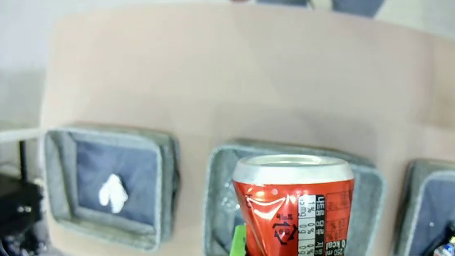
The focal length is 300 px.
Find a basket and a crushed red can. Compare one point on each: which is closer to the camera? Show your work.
Basket: at (425, 177), depth ~ 42.6 cm
Crushed red can: at (293, 245), depth ~ 10.5 cm
Depths: 10.5 < 42.6
Closer to the camera: crushed red can
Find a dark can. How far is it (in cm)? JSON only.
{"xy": [439, 253], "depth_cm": 48.3}
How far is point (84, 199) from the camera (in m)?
0.61
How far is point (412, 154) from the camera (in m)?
0.51
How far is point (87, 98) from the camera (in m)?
0.58
